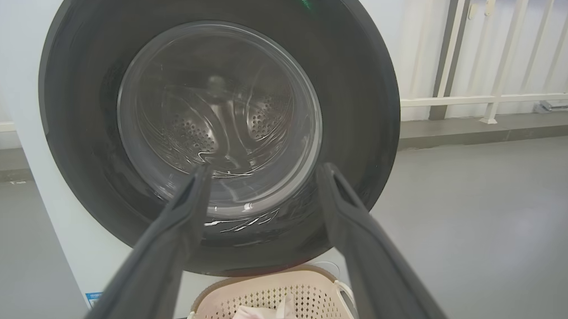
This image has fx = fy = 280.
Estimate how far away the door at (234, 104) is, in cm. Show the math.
Actual size: about 46.1 cm
Edges: (39, 109), (398, 100)
Size in pixels = sqrt((398 - 39)^2 + (109 - 100)^2) = 359 px
Distance from the camera = focal length * actual size / size in pixels = 280 * 46.1 / 359 = 36.0 cm
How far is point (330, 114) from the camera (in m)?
0.39
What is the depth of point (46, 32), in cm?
35.1
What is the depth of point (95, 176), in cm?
39.9
